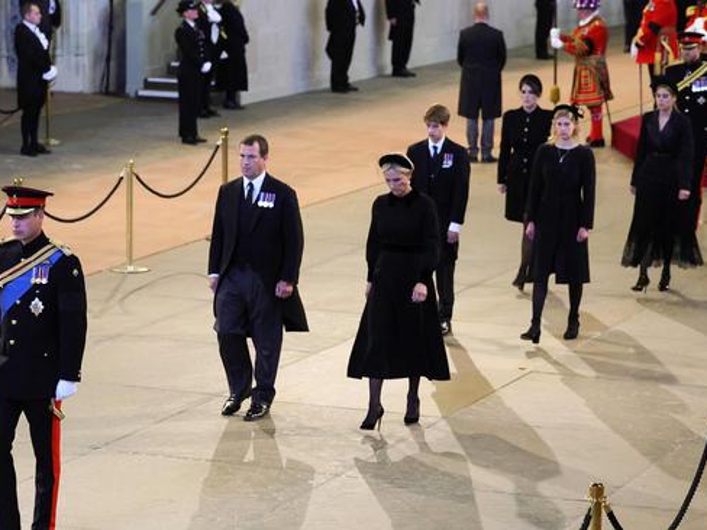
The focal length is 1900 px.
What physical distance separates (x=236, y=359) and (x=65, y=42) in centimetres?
1632

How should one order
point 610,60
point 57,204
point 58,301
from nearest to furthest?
point 58,301 < point 57,204 < point 610,60

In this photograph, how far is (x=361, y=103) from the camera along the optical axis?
91.9 feet

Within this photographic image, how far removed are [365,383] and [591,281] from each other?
4.05m

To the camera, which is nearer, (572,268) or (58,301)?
(58,301)

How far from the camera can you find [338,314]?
15.0 metres

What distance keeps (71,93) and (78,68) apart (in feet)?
1.36

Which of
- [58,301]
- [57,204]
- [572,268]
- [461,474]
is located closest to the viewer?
[58,301]

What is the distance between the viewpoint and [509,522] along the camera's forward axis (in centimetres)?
1007

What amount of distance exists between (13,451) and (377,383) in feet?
7.40

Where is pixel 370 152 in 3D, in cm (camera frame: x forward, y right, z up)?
(2336, 21, 138)

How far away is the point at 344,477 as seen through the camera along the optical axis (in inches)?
427

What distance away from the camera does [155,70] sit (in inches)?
1105

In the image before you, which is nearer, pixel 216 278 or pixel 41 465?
pixel 41 465

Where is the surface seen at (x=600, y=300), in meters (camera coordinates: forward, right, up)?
(15.69, 2.04, -0.29)

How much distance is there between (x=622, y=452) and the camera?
37.6 ft

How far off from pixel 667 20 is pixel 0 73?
9763mm

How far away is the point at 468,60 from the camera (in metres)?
23.4

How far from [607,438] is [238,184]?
2.80m

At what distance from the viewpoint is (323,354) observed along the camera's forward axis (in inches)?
541

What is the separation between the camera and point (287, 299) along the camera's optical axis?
1197cm

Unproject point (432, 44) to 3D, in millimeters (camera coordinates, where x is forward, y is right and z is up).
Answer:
(33198, 1382, 3867)

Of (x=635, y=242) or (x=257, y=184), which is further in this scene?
(x=635, y=242)
